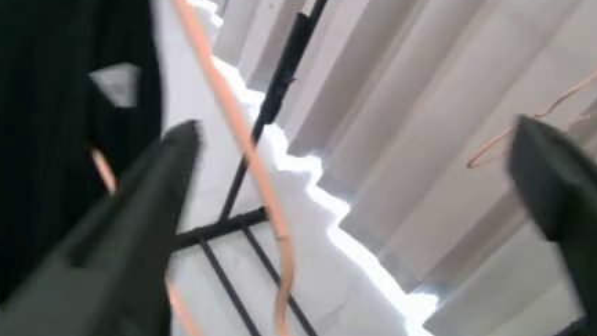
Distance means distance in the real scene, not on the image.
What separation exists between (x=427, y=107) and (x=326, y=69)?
402 millimetres

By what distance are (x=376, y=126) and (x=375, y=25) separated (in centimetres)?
31.2

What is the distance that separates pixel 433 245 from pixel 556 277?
0.346 meters

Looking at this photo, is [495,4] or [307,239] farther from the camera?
[307,239]

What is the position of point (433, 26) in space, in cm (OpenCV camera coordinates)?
(37.0, -38.7, 118.6)

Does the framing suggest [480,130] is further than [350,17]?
No

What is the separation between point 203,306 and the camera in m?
1.201

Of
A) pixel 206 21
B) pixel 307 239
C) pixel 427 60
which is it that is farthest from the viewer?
pixel 206 21

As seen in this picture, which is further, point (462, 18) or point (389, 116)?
point (389, 116)

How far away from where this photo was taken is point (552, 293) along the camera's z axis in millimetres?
1069

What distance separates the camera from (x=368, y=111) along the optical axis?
4.682ft

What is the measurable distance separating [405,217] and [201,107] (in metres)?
0.862

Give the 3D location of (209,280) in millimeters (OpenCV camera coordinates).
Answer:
(-241, 304, 1253)

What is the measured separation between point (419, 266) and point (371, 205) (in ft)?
0.782

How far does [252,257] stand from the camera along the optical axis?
4.407 ft

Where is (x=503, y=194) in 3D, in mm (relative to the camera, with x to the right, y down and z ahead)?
(521, 66, 1110)

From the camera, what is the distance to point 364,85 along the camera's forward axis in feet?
4.725

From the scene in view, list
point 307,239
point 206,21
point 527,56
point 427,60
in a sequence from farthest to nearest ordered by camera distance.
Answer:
point 206,21, point 307,239, point 427,60, point 527,56

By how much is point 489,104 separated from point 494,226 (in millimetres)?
320

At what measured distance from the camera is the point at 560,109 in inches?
37.87

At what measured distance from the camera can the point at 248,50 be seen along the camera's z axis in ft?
6.013

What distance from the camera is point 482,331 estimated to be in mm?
1245

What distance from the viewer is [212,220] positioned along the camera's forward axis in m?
1.378
